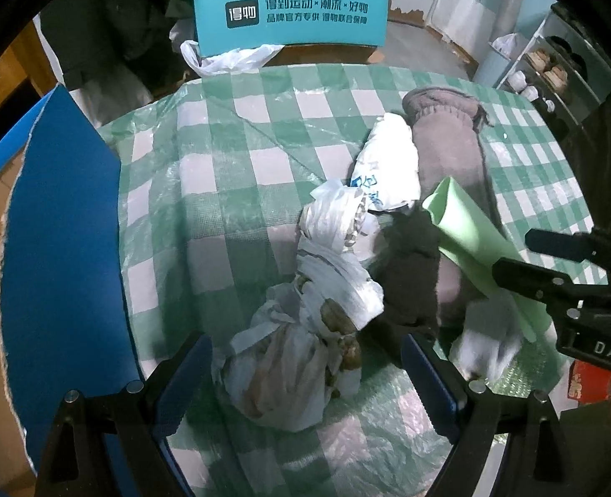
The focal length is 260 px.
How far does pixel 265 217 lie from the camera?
0.573ft

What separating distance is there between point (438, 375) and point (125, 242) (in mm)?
214

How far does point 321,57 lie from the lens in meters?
0.393

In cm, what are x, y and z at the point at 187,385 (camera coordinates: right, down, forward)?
(-4.4, 5.0, 7.8)

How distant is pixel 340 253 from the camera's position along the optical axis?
141 millimetres

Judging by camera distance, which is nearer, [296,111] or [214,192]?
[214,192]

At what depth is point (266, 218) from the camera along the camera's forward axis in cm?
17.4

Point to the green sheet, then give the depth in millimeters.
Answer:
(468, 227), 132 millimeters

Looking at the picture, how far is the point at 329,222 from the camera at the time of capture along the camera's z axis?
0.469ft

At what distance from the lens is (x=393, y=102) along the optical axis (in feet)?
0.762

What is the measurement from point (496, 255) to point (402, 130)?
0.124m

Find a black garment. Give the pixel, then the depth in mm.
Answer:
(411, 268), 136 mm

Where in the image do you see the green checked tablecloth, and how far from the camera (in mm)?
(232, 156), 184 mm

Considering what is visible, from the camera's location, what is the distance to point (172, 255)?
0.153m

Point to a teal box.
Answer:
(289, 18)

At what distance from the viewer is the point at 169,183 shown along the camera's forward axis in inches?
6.58

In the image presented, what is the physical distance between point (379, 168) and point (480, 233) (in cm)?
8.2

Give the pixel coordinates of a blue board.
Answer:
(60, 252)

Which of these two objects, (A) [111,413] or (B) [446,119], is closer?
(A) [111,413]

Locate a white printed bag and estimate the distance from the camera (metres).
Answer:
[390, 168], 0.169 metres

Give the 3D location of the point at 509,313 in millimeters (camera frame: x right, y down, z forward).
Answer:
(130, 40, 120)

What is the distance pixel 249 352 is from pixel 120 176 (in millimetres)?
194

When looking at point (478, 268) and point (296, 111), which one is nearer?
point (478, 268)
